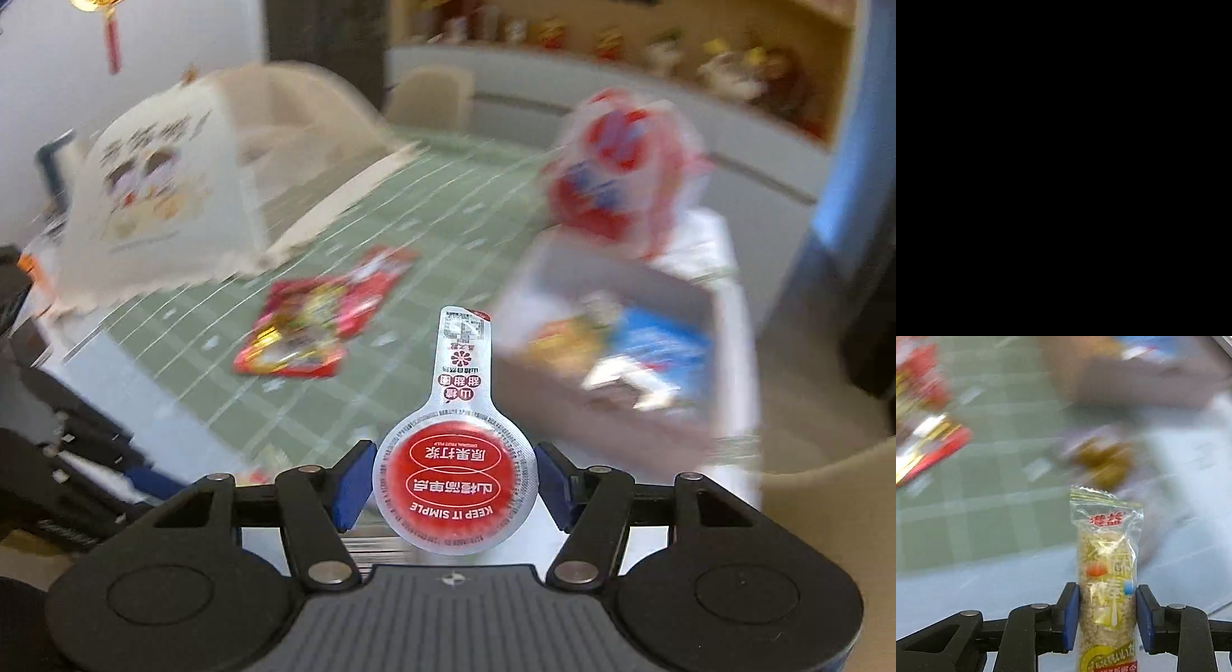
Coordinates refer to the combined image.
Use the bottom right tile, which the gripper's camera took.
Along the camera's viewing axis, the surface at 1163,572 is 0.243 m out.
The surface at 958,660 appears at a camera distance of 0.069 m.
The camera sees the surface at 950,509 at a depth of 0.229 m.
The photo places the surface at 1229,448 at a depth of 0.349 m.
In camera coordinates, the surface at 1037,397 has a depth of 0.310 m.
The estimated depth of the surface at 952,545 from the camera is 0.215 m.
Measured from the camera, the surface at 1135,359 is 0.277 m away.
